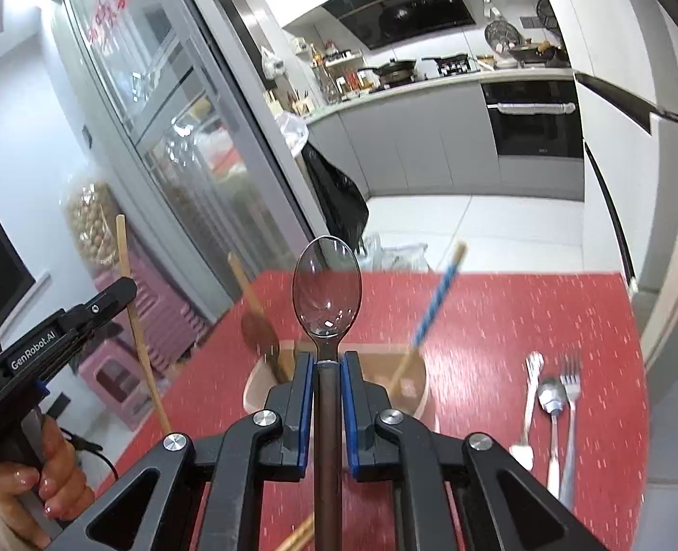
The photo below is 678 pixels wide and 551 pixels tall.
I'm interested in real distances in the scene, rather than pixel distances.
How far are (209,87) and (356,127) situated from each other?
5.451 ft

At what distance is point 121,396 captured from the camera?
116.7cm

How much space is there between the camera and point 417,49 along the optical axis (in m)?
1.615

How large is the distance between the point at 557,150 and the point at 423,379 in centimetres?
169.8

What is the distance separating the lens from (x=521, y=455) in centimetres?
19.4

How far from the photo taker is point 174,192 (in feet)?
3.010

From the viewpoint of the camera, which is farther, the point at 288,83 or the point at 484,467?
the point at 288,83

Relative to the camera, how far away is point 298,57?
5.989 feet

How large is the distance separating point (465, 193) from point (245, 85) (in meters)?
1.686

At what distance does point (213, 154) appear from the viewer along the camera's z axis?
0.660 m

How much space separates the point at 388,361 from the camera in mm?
233

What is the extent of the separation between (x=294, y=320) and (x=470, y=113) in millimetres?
1569

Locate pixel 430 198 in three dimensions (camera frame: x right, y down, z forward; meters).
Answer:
(0.638, -0.540, 1.922)

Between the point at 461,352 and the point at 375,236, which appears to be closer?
the point at 461,352

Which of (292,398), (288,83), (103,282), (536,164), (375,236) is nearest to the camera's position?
(292,398)

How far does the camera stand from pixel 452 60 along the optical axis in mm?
1385

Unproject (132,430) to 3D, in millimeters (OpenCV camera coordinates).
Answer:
(-1179, 879, 1191)
